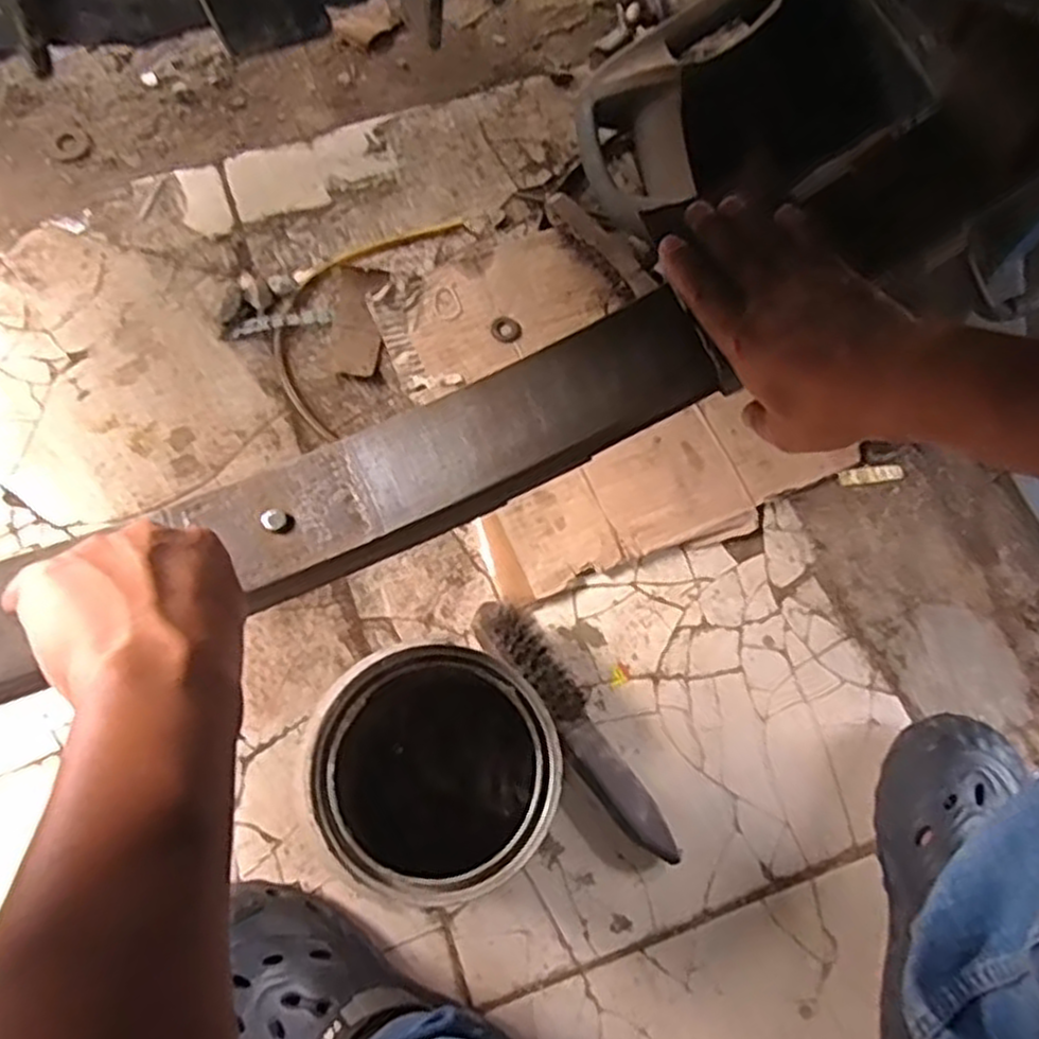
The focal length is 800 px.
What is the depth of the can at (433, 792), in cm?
55.8
